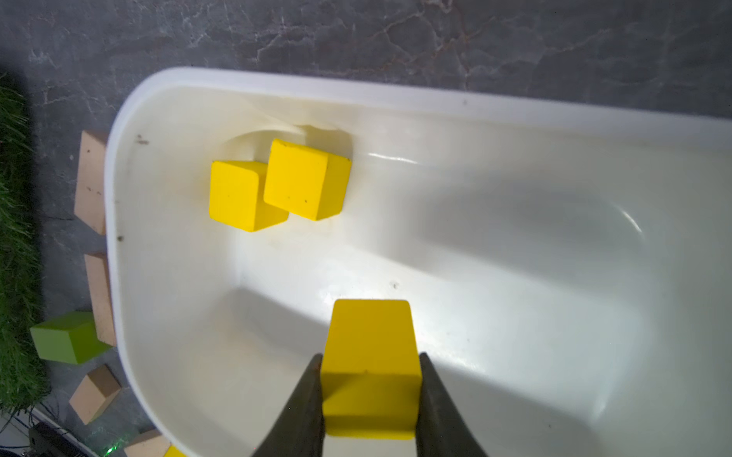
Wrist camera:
d(the surface at (622, 14), the yellow block @ (371, 335)) = 14.9 cm.
distance from camera to the surface at (438, 311) = 14.2 cm.
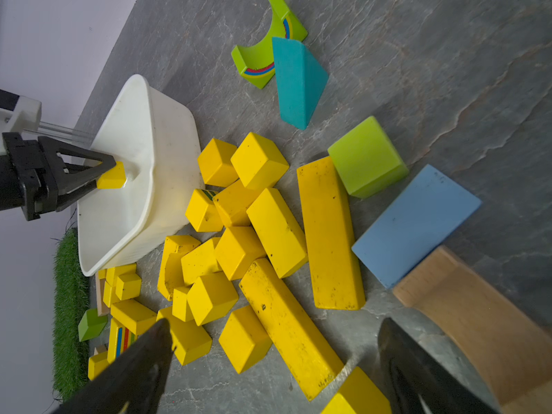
d(the surface at (300, 387), the long yellow bar @ (292, 330)) = 3.3 cm.
distance from camera to the long yellow bar @ (292, 330) = 16.5 cm.
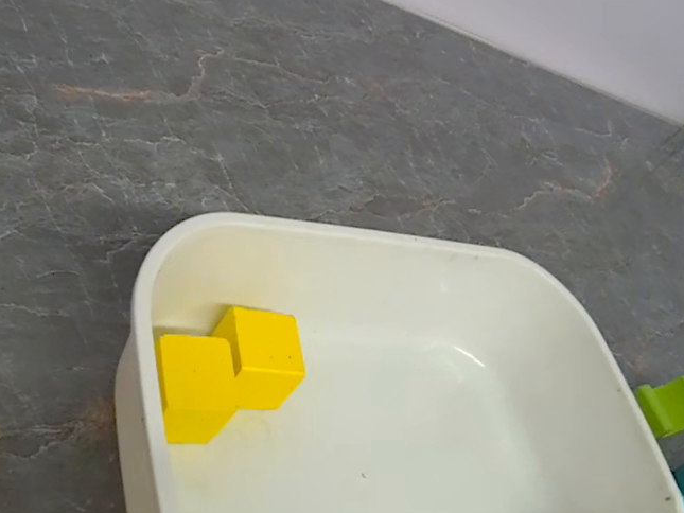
d(the smooth white plastic tub @ (409, 488), the surface at (224, 18)) = 30.2 cm.
distance from camera to the smooth white plastic tub @ (409, 488) = 33.1 cm.
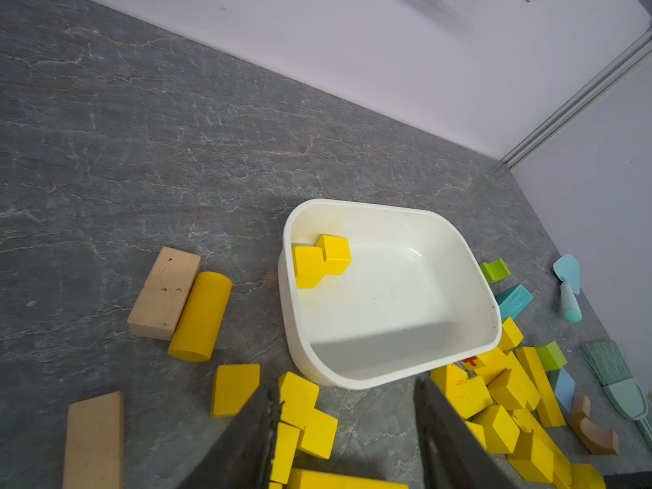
d(the white tub @ (411, 291), the surface at (97, 398)) = 30.7 cm.
distance from camera to the white tub @ (411, 291) = 35.0 cm.
